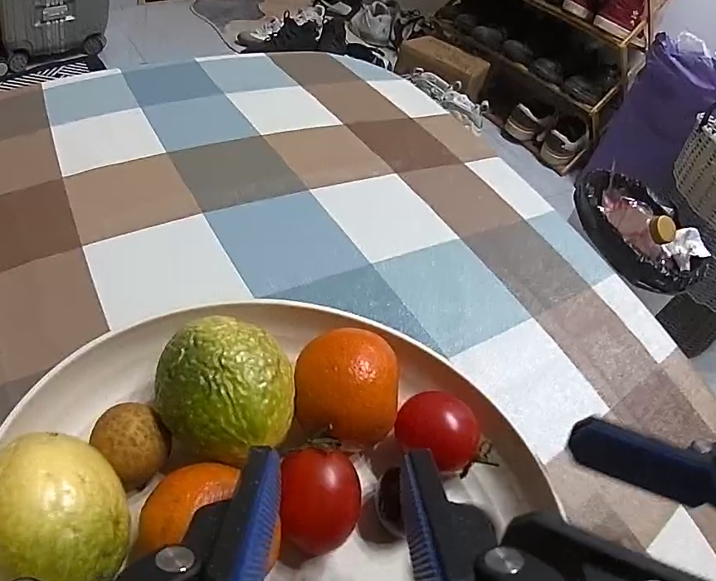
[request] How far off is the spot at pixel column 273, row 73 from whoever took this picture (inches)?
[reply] 15.6 inches.
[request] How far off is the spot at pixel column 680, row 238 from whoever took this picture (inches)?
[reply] 28.3 inches.
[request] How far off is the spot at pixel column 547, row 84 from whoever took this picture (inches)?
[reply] 51.8 inches.
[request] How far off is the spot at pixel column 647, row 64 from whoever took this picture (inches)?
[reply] 41.4 inches.
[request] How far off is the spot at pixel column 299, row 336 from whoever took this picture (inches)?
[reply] 7.6 inches.
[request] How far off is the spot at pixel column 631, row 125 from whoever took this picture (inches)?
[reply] 45.1 inches.
